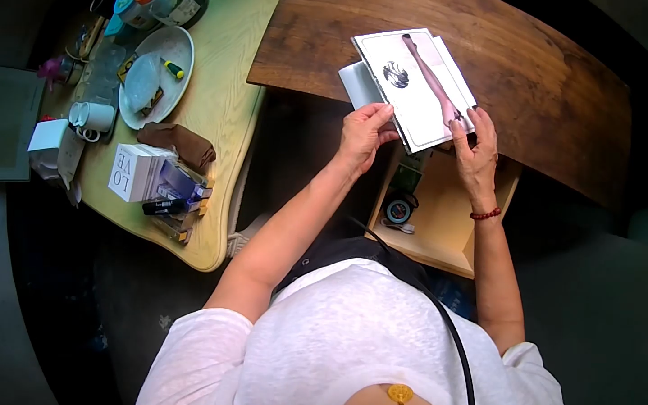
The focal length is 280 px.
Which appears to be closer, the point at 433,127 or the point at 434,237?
the point at 433,127

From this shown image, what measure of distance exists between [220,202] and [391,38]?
0.507 meters

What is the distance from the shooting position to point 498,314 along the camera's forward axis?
1.042 ft

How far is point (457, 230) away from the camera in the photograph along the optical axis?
596 millimetres

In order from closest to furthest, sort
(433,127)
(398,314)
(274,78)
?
(398,314) → (433,127) → (274,78)

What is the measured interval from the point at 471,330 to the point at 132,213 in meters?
0.880

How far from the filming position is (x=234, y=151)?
60.9 centimetres

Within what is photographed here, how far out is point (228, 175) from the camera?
0.618 m

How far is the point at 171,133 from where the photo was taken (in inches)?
23.67

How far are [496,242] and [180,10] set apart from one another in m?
0.864

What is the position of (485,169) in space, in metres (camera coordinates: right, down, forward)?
(0.220, -0.045, 0.333)

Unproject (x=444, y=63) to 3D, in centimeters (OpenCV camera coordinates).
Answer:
(20.9, -24.5, 40.9)

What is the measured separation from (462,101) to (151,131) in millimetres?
694

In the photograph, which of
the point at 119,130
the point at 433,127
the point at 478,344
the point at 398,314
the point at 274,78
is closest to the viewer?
the point at 478,344

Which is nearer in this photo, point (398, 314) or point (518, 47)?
point (398, 314)

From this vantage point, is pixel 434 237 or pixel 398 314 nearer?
pixel 398 314

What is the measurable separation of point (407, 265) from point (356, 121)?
0.752 feet

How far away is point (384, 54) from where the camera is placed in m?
0.391

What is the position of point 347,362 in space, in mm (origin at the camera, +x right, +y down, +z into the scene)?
(18, 130, 198)

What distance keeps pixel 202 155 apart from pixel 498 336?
65.1cm

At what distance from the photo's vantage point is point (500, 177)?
508 mm

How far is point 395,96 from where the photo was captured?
1.250 ft

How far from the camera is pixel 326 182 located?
362 millimetres
